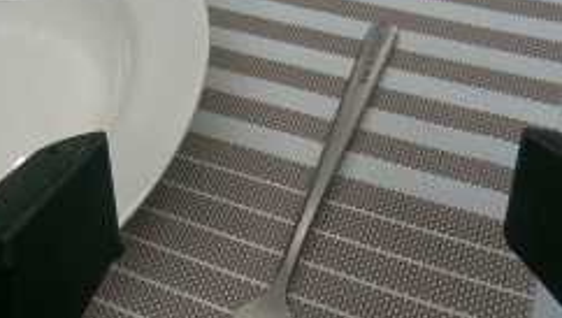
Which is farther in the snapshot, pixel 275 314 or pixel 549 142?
pixel 275 314

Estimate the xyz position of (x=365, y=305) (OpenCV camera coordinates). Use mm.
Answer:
(29, 50, 173)

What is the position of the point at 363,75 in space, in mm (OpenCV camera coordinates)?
(35, -36, 217)

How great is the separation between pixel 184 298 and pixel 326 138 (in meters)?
0.084

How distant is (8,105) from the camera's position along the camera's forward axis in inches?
8.68

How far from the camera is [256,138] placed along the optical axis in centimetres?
21.0

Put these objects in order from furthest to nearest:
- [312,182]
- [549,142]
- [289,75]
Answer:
[289,75] → [312,182] → [549,142]

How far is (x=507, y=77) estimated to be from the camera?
214mm

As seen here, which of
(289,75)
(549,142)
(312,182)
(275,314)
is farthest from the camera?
(289,75)

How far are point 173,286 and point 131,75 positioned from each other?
3.30 inches

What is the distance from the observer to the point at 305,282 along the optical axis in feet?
0.585

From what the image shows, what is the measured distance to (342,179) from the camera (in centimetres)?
19.7

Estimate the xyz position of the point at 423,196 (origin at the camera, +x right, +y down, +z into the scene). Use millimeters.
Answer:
(54, 14, 191)

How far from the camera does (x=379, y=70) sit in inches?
8.63

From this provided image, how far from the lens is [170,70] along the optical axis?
0.188 metres

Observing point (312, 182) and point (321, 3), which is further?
point (321, 3)

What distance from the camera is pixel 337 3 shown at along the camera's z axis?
0.243 m

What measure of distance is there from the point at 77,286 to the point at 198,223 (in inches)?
4.19

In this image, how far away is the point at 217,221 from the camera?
0.193 m

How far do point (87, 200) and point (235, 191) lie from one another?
11.0cm

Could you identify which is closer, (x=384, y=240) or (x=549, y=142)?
(x=549, y=142)

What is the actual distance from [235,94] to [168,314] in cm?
9.7

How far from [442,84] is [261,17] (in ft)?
0.296
